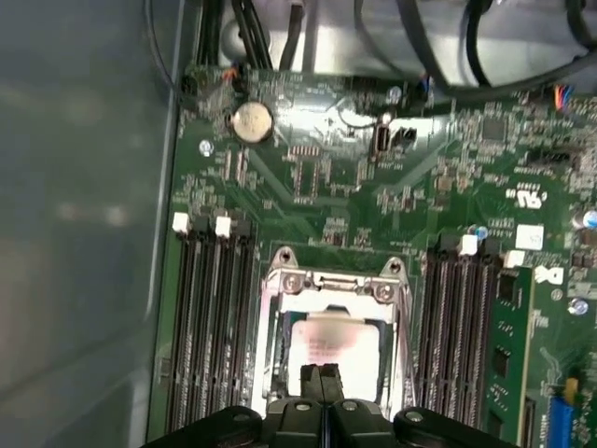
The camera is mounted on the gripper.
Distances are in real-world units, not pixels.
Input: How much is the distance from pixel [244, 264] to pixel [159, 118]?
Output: 8.3 cm
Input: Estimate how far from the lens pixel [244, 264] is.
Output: 18.9 cm
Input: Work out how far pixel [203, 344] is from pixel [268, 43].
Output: 17.0 cm
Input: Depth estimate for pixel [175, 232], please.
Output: 17.8 cm
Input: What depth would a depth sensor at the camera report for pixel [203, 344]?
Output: 18.8 cm
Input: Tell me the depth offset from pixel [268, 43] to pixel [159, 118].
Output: -3.2 cm
